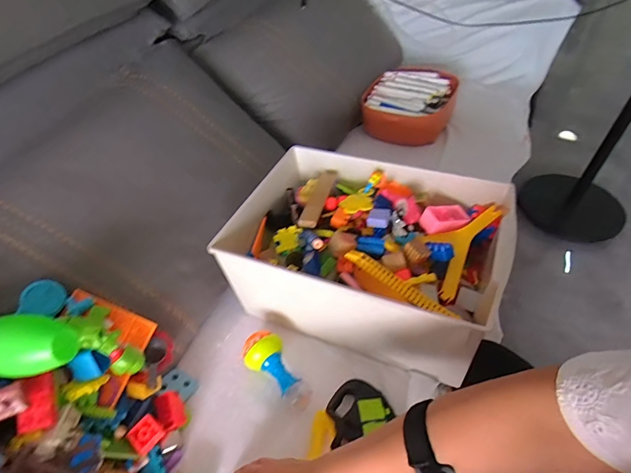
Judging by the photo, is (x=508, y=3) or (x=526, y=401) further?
(x=508, y=3)

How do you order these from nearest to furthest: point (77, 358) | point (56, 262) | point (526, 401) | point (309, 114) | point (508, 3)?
point (526, 401) < point (77, 358) < point (56, 262) < point (309, 114) < point (508, 3)

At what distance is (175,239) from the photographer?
25.32 inches

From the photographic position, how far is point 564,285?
4.068 ft

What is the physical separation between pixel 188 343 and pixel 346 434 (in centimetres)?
28.0

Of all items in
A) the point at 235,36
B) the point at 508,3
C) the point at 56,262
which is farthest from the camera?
the point at 508,3

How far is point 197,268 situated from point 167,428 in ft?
0.775

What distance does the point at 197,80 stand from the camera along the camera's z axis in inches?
34.17

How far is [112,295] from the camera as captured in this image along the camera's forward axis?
582mm

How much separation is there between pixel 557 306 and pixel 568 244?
27.1 centimetres

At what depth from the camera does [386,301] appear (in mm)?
490

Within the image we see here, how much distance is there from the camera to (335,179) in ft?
2.442

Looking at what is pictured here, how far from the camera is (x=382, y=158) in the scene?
1.139m

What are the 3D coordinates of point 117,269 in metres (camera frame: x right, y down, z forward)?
(-0.299, 0.051, 0.594)

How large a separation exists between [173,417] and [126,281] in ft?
0.689

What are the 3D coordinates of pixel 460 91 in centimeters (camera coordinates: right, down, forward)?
(41.0, -41.1, 111.8)

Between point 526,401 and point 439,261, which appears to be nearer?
point 526,401

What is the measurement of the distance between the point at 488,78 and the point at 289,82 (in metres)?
0.932

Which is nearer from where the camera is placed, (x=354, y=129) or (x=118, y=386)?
(x=118, y=386)

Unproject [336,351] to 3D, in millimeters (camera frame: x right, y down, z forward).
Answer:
(34, 187, 641)

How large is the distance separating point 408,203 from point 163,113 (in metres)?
0.476

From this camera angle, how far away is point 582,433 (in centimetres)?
27.1

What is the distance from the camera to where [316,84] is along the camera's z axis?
1028mm
